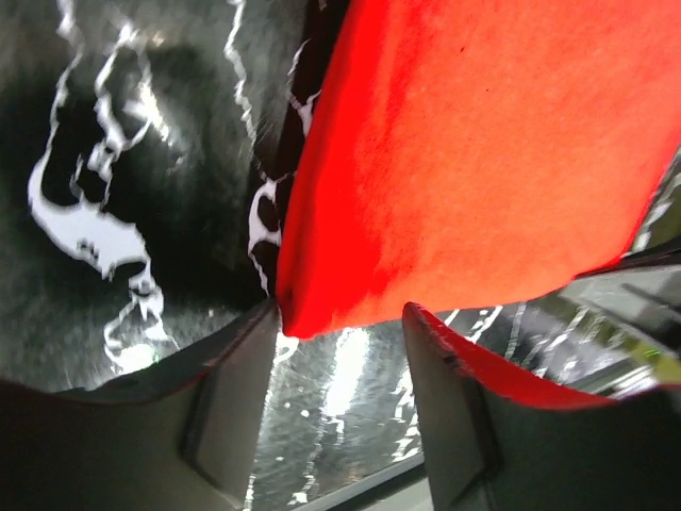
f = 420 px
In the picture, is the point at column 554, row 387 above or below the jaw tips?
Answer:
below
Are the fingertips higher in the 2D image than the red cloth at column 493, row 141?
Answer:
no
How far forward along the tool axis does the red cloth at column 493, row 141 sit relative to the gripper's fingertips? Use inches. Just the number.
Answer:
2.0
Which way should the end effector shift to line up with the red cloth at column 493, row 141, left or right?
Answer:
right
